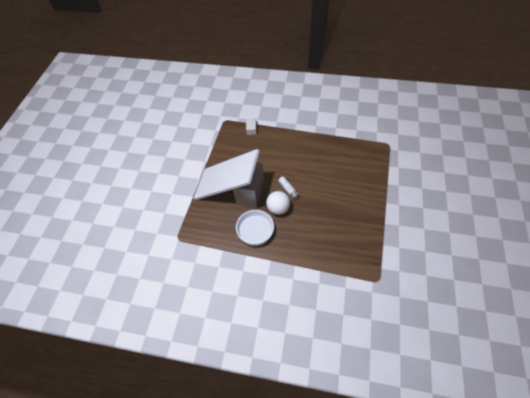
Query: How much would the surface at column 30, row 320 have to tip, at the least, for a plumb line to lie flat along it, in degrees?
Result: 90
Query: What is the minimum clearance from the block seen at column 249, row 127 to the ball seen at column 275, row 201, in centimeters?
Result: 16.8
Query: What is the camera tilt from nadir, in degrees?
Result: 31
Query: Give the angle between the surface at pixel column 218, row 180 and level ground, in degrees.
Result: 37
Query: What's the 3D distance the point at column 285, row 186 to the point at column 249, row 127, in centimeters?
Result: 16.6
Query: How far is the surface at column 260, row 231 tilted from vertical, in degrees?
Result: 90
